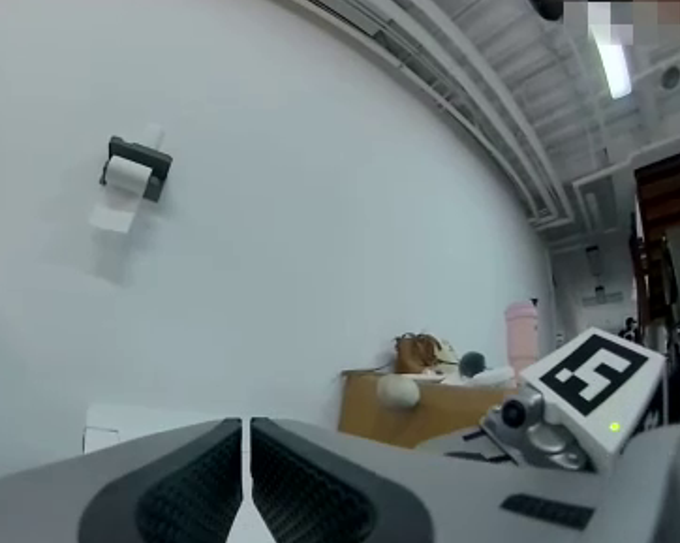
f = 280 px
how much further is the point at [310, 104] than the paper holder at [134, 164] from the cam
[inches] 24.7
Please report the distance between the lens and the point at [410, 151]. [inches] 64.3
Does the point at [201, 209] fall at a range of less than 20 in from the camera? no
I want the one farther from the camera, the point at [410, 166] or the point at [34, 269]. point at [410, 166]
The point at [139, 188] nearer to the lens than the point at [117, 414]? no
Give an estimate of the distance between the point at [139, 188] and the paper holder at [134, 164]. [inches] 2.4
